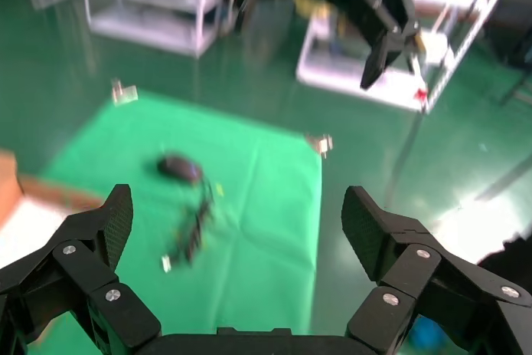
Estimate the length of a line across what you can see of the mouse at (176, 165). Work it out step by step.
Physical size ≈ 9.6 cm
Edge pixels: (159, 160), (203, 175)
Apparent size = √((203 - 159)² + (175 - 160)²) = 46 px
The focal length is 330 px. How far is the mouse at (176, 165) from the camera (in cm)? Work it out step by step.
Depth = focal length × physical size / apparent size = 330 × 9.6 / 46 = 68.9 cm
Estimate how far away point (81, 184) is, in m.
0.645
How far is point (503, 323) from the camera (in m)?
0.082
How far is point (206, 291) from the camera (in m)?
0.535
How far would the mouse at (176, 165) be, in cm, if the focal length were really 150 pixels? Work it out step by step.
Depth = focal length × physical size / apparent size = 150 × 9.6 / 46 = 31.3 cm
